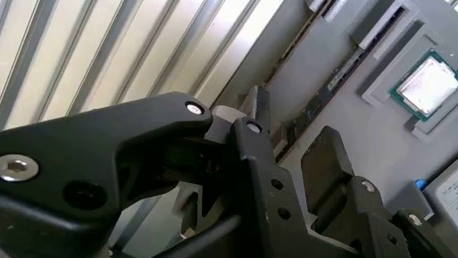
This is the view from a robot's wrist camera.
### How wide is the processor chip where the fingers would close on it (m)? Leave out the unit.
0.035

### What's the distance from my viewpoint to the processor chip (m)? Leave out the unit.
0.225

